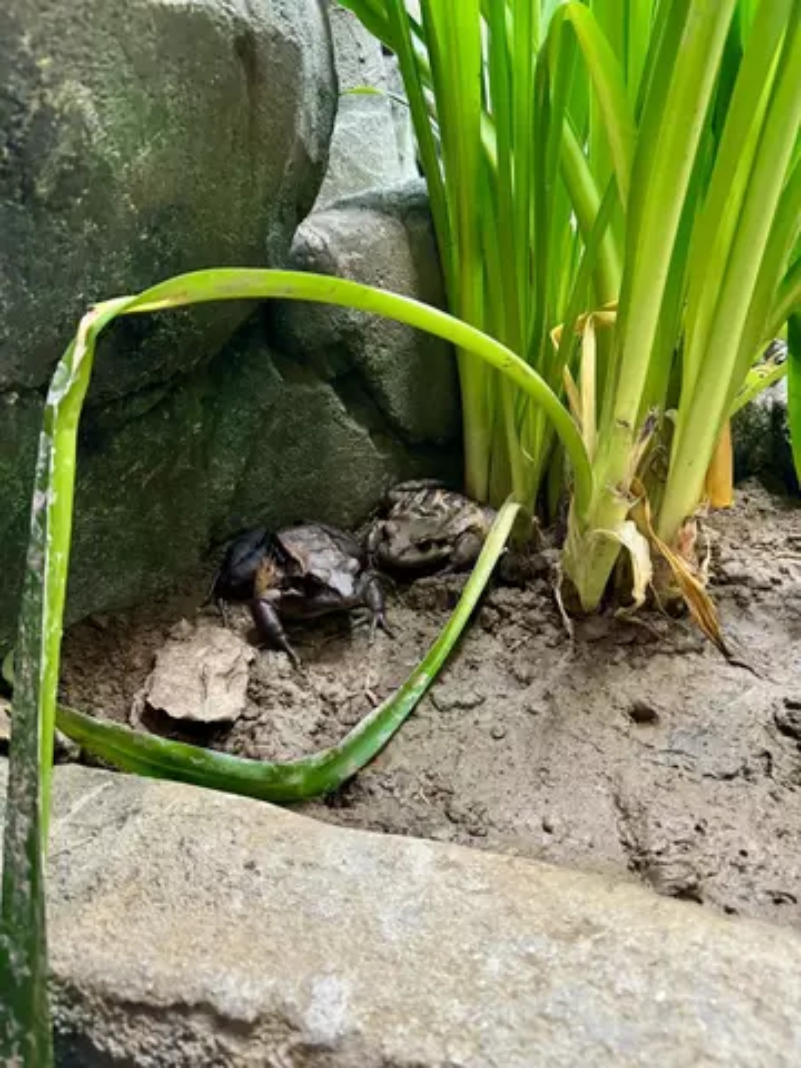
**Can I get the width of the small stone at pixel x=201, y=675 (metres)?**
0.068 metres

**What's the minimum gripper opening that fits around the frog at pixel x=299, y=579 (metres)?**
0.088 metres

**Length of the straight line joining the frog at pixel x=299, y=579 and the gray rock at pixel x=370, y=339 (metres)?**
0.168 metres

